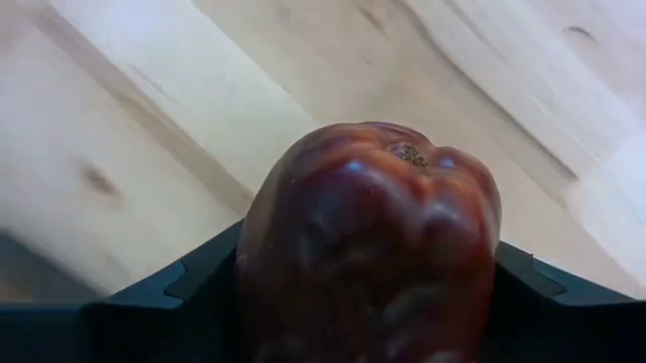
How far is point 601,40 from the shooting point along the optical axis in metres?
0.126

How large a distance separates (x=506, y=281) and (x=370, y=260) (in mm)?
30

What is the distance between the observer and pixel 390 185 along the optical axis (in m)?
0.064

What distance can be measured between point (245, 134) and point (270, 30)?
1.79 inches

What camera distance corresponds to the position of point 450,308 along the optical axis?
0.066 meters

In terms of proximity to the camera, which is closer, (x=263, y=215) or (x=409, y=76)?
(x=263, y=215)

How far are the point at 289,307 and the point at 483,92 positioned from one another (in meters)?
0.117

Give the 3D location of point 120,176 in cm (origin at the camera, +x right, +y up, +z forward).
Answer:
(-9.6, 0.2, 15.6)

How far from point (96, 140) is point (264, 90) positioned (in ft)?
0.281

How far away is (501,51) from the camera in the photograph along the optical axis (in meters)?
0.131

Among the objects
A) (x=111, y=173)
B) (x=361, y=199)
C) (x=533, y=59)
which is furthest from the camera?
(x=111, y=173)

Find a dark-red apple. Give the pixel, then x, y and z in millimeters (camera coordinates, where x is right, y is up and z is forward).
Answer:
[373,242], at (10, -12, 63)

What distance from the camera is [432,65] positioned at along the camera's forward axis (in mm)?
134

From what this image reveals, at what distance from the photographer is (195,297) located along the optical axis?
6.3 cm

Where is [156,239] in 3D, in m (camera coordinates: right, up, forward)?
(-0.080, -0.028, 0.159)

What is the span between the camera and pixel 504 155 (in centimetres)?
13.7

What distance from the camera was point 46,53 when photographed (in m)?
0.151

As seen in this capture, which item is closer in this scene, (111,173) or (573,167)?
(573,167)
